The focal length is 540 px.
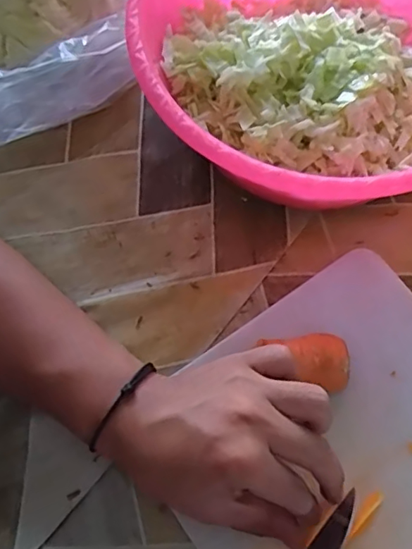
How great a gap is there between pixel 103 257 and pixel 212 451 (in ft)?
0.539

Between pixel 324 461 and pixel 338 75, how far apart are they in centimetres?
23.3

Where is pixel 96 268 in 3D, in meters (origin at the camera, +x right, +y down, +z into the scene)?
(-0.071, -0.003, 0.360)

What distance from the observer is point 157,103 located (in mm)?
304

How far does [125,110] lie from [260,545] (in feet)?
1.009

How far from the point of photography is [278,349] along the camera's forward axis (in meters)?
0.278

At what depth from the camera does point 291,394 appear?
0.262 metres

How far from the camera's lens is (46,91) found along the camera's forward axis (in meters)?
0.355

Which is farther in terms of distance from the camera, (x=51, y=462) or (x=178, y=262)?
(x=178, y=262)

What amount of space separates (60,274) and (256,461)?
0.602 feet

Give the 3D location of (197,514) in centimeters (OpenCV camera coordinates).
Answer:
(-0.4, 12.3, 27.1)

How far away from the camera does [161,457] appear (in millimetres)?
259

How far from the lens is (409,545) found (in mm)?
286

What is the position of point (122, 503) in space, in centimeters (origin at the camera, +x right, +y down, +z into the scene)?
(-4.7, 13.2, 30.6)

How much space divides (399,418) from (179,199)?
0.205 metres

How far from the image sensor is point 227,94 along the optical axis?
339mm

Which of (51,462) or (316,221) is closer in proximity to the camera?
(51,462)

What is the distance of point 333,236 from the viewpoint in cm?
36.7

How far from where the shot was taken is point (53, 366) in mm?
281

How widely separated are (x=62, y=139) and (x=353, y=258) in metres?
0.225
